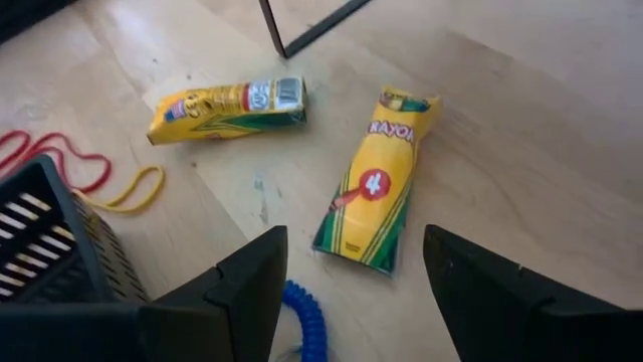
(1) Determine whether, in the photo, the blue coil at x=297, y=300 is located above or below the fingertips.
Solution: Below
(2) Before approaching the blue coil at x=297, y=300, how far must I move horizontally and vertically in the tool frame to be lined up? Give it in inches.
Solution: Left 0.9in, down 1.7in
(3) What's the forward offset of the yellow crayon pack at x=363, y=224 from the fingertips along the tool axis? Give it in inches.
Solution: 1.2in
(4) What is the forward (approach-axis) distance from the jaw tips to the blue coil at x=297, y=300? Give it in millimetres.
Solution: 21mm
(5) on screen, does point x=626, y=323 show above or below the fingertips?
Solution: Below
